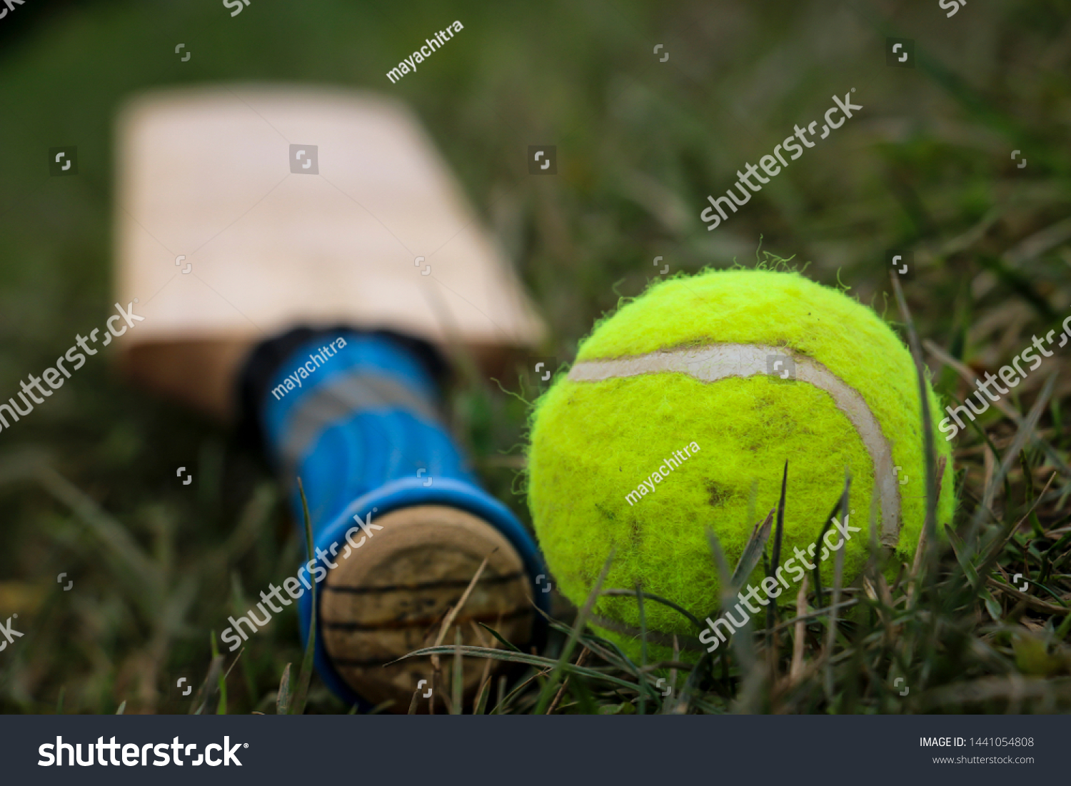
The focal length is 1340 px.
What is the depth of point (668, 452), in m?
0.20
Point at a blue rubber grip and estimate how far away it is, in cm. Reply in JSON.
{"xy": [370, 451], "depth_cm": 25.0}
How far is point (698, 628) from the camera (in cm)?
20.0
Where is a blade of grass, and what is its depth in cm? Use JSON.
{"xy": [925, 423], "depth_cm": 18.8}
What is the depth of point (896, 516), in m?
0.20
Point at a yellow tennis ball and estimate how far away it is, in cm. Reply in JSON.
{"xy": [724, 443], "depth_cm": 19.6}
